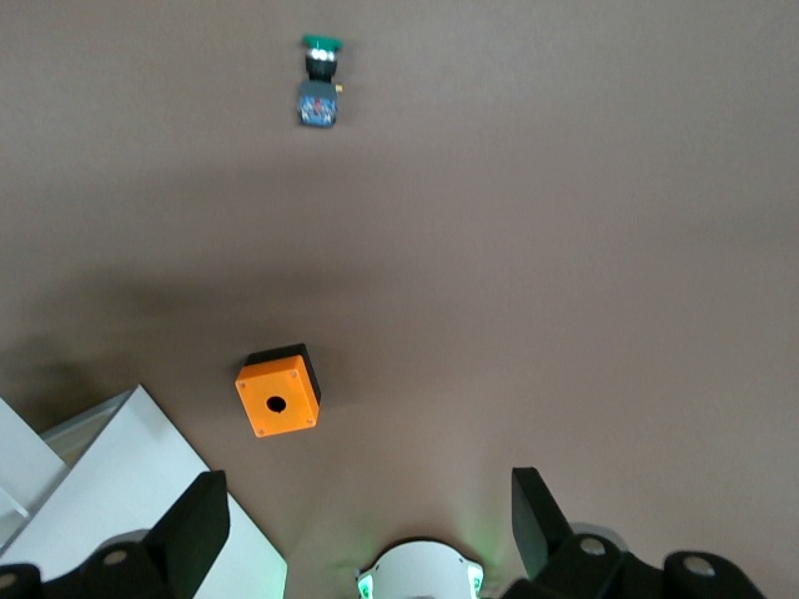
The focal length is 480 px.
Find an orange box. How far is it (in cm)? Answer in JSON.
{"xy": [276, 381], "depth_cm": 52.8}
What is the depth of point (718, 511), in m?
0.716
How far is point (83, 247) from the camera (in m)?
0.525
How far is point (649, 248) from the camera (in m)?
0.554
